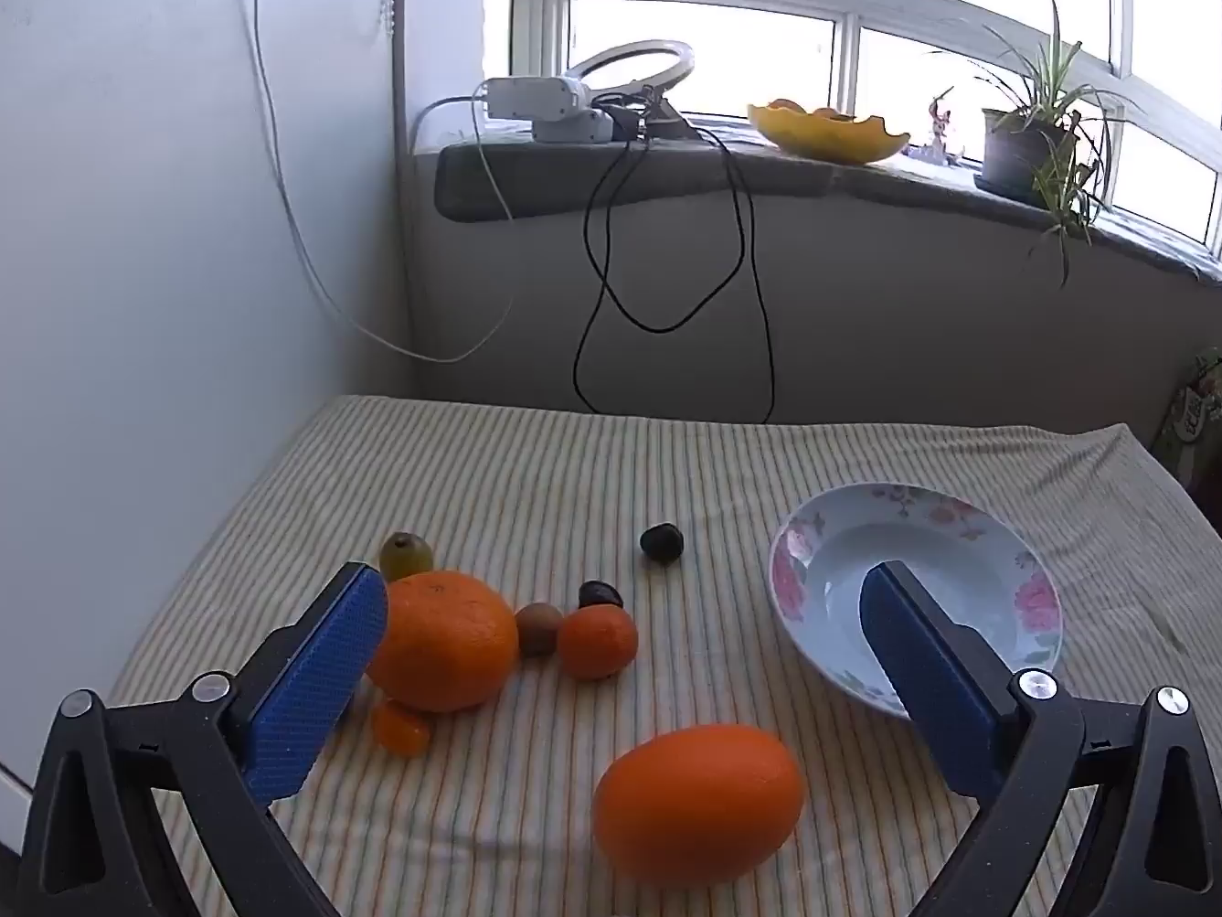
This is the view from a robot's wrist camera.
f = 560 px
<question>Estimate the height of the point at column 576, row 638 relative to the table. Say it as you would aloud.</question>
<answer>twenty-eight millimetres</answer>
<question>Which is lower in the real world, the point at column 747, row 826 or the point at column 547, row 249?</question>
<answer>the point at column 747, row 826</answer>
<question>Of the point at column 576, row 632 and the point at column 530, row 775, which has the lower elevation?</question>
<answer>the point at column 530, row 775</answer>
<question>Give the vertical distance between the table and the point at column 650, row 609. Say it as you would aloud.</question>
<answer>zero millimetres</answer>
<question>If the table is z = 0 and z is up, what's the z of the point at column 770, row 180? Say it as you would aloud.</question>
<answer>one hundred sixty-nine millimetres</answer>
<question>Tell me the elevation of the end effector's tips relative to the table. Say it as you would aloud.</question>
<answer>one hundred forty-eight millimetres</answer>
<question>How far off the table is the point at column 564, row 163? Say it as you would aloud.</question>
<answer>one hundred seventy-five millimetres</answer>
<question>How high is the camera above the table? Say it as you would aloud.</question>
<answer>two hundred forty-five millimetres</answer>
